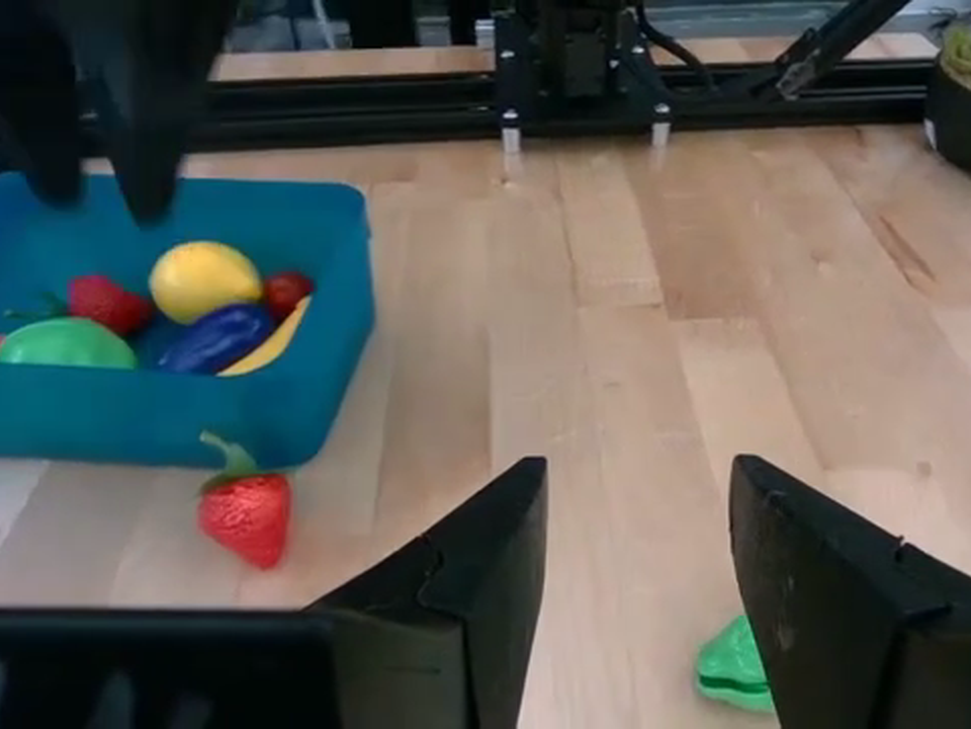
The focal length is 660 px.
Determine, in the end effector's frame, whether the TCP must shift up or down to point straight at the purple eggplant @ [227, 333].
Down.
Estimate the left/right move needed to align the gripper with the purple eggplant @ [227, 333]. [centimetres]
16.5 cm left.
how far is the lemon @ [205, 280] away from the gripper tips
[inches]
10.7 in.
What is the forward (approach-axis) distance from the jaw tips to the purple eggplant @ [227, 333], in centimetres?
17.5 cm.
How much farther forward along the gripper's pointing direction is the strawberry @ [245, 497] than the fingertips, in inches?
4.2 in.
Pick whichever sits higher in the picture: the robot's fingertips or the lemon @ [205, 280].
The lemon @ [205, 280].
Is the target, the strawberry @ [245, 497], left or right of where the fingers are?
Left.
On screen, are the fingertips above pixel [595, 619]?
Yes.
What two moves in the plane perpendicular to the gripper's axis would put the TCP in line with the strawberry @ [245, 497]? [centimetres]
13.0 cm left, 6.6 cm down.
